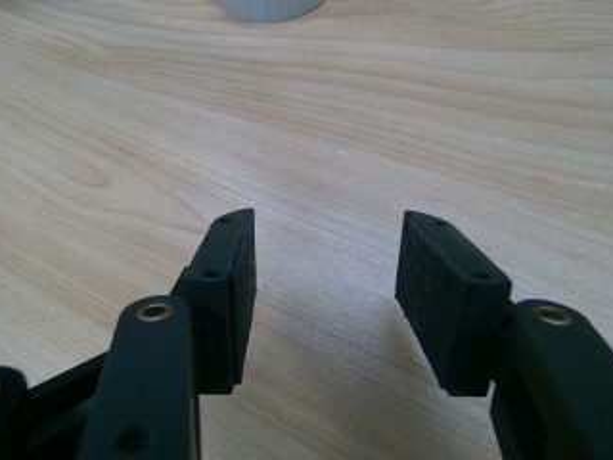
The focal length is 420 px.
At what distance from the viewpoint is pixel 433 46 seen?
0.17 m

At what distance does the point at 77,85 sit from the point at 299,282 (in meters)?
0.14

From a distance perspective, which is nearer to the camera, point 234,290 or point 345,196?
point 234,290

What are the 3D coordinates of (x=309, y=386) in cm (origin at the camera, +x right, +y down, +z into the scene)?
(0.1, 4.0, 10.8)

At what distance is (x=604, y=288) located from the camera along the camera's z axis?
0.12 metres

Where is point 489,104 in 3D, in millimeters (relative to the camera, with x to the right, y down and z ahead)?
(67, -46, 154)

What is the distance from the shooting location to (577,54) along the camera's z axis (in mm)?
164

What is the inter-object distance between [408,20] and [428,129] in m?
0.07

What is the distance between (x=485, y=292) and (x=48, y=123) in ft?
0.59

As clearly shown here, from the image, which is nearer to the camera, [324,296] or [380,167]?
[324,296]

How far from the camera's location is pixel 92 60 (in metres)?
0.19

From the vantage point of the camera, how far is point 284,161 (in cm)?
14.8

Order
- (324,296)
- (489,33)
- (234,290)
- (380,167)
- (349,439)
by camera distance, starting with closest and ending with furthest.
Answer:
1. (234,290)
2. (349,439)
3. (324,296)
4. (380,167)
5. (489,33)

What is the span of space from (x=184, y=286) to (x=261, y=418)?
0.05 m

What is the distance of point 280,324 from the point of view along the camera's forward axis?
0.12 m

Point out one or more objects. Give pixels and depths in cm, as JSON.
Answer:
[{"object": "wood-grain bench", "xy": [81, 144], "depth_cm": 16.3}]

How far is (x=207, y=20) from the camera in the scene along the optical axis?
20.1 cm

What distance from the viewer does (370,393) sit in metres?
0.11
